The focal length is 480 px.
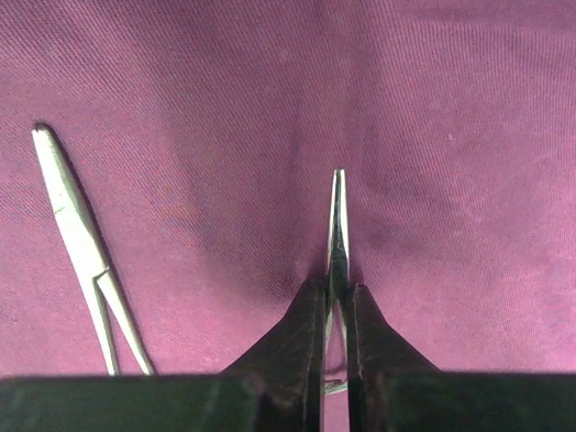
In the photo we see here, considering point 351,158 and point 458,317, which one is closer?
point 351,158

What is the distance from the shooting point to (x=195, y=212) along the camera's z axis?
12.1cm

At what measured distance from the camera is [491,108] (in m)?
0.106

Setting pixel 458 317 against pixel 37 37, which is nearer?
pixel 37 37

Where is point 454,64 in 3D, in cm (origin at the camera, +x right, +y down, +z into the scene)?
(3.5, -3.2, 9.9)

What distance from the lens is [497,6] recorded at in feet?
0.299

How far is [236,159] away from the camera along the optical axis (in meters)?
0.112

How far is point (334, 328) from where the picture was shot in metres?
0.148

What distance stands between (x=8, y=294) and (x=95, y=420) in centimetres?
11.9

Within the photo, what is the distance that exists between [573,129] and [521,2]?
1.51 inches

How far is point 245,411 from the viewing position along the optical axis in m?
0.038

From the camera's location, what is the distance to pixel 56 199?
0.115 m

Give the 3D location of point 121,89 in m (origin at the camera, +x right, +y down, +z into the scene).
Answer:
(-0.032, -0.025, 0.099)

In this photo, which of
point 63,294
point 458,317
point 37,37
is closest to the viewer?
point 37,37

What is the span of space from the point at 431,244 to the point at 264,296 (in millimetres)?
52

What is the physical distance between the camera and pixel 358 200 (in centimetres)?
12.2

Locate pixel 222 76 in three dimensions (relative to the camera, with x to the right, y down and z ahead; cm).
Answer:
(-1.3, -2.8, 9.8)

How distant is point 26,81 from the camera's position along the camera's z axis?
0.097 m

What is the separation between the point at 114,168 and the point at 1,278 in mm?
49

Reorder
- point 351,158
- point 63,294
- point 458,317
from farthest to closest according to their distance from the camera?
1. point 458,317
2. point 63,294
3. point 351,158

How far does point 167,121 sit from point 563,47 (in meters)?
0.086

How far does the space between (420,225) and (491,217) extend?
21 mm

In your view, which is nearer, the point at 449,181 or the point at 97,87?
the point at 97,87
